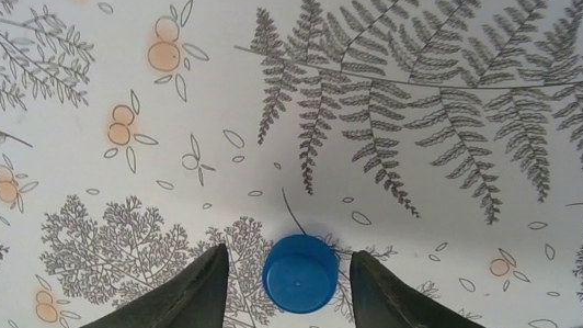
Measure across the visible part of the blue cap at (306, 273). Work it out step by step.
Physical size ≈ 2.8 cm
Edge pixels: (262, 273), (339, 273)
Apparent size = 339 - 262 = 77 px
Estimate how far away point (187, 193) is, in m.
0.18
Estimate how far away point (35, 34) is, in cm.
17.0
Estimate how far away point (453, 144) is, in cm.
16.2
